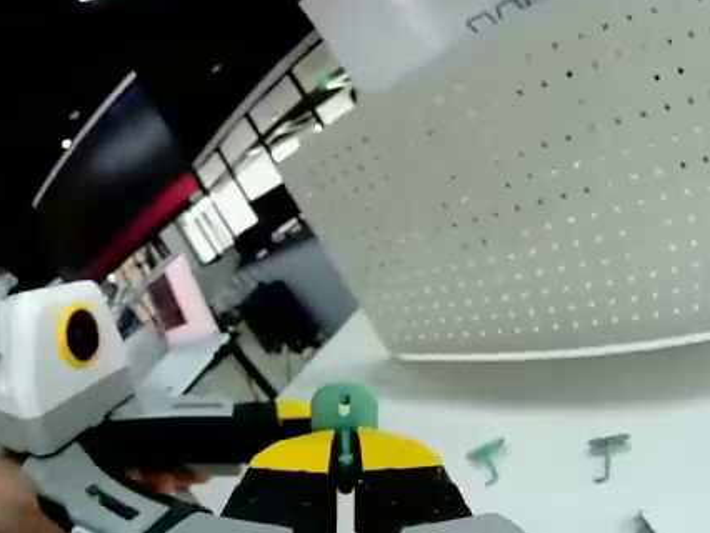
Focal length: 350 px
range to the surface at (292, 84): 3782mm.
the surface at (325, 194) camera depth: 465mm.
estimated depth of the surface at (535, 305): 371mm.
